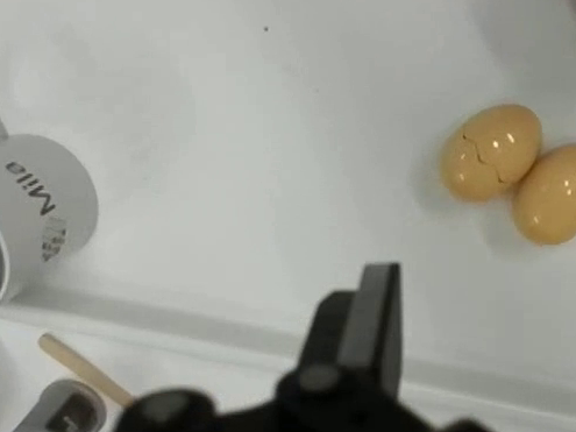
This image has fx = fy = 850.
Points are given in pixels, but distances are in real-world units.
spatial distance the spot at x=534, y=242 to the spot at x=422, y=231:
8 centimeters
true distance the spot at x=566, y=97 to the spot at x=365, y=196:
13 centimeters
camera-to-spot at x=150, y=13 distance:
52 centimeters
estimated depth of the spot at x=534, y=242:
46 centimeters
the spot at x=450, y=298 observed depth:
52 centimeters
